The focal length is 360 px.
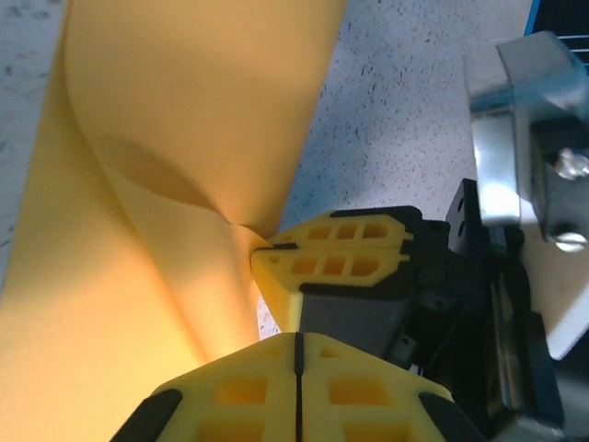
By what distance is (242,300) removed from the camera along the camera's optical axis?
14.8cm

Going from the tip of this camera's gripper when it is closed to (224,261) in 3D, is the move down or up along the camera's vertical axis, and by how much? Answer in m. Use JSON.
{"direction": "up", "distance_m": 0.019}

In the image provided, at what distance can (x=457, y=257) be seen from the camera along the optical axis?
0.12 m

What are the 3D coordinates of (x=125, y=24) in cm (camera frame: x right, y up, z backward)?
(-4.6, 5.3, -9.6)

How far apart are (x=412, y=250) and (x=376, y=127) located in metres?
0.11

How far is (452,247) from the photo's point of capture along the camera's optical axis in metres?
0.14

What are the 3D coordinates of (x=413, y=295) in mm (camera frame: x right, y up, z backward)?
(37, -23, -111)

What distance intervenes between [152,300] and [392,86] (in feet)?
0.60

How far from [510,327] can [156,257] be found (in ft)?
0.37

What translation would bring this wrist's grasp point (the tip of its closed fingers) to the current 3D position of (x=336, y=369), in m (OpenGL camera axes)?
(0.007, 0.005, 0.023)

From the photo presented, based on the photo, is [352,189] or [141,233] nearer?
[141,233]

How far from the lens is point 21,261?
9.1 centimetres

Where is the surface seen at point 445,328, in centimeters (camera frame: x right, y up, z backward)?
(5.0, -3.5, -11.7)

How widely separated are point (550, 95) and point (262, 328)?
0.15 m

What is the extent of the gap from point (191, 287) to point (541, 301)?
0.11 meters

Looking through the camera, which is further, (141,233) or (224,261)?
(224,261)

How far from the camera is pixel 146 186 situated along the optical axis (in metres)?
0.11

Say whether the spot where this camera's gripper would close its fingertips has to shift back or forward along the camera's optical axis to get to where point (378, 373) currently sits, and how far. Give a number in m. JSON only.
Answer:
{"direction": "back", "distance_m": 0.025}

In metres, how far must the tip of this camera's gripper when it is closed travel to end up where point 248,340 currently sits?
0.07

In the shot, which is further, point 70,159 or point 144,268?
point 144,268

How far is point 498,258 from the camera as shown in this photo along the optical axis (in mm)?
123

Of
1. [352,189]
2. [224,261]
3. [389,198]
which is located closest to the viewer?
[224,261]

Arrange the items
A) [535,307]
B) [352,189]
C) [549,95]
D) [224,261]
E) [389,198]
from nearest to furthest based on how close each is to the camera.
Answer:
[549,95] → [535,307] → [224,261] → [352,189] → [389,198]

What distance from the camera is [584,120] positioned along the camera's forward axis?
7.4 cm

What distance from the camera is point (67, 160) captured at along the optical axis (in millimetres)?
93

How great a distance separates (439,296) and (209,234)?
80 mm

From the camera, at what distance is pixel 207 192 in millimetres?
131
